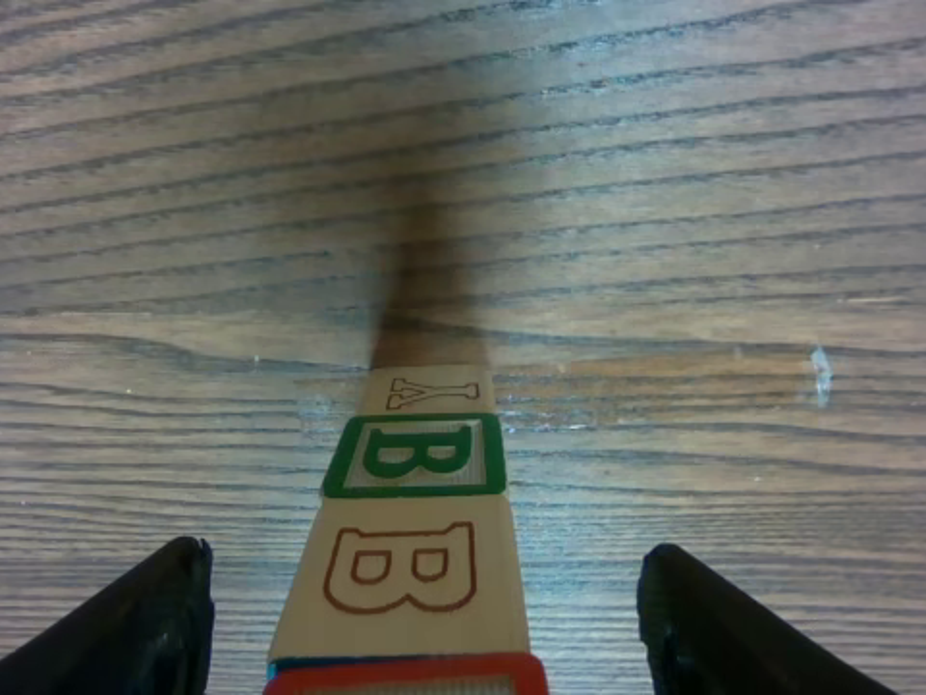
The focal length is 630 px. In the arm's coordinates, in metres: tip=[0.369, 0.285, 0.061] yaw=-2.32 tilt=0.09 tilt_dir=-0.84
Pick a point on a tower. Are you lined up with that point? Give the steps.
Tower: at (411, 541)
Spot straight below the gripper: (440, 398)
Offset right in the picture ≈ -0.004 m
Offset up in the picture ≈ 0.011 m (measured in the arm's xy plane; from this camera angle, the point appears below the landing spot)
Picture right, in the arm's axes = (cos(yaw), sin(yaw)) = (cos(-2.32), sin(-2.32)) = (-0.681, -0.732)
Picture up, in the arm's axes = (-sin(yaw), cos(yaw)) = (0.732, -0.681)
Move = offset right * picture right + offset up * picture up = -0.004 * (-0.681, -0.732) + 0.011 * (0.732, -0.681) = (0.011, -0.005) m
Target = tip + move = (0.369, 0.285) + (0.011, -0.005) = (0.380, 0.280) m
Distance to move = sqrt(0.011^2 + (-0.005)^2) = 0.012 m
Lined up (within 0.02 m)? 0.012 < 0.02, so yes
